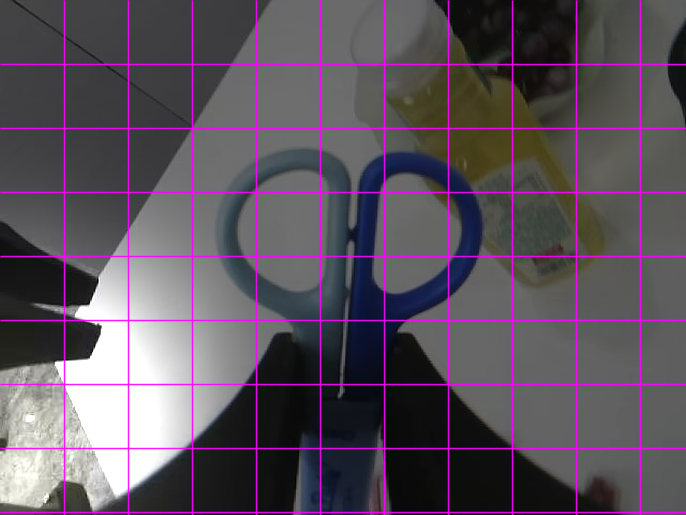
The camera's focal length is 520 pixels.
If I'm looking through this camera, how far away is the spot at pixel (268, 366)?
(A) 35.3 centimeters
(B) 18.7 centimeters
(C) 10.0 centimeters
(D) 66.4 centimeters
C
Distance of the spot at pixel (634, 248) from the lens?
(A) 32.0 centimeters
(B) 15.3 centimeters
A
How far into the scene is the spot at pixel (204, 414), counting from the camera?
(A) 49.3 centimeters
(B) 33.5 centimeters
A
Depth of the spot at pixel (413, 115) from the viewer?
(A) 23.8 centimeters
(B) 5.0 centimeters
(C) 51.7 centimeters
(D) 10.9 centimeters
A
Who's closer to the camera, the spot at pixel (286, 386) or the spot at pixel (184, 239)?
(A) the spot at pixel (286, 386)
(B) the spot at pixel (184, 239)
A
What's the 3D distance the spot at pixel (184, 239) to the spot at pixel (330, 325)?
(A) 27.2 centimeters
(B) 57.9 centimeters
B
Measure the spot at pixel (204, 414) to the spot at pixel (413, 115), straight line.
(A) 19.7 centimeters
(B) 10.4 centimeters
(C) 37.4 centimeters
C
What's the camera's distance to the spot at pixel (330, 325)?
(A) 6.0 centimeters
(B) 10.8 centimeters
B
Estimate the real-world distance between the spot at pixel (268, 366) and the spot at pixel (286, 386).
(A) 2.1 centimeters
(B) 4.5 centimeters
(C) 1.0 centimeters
C
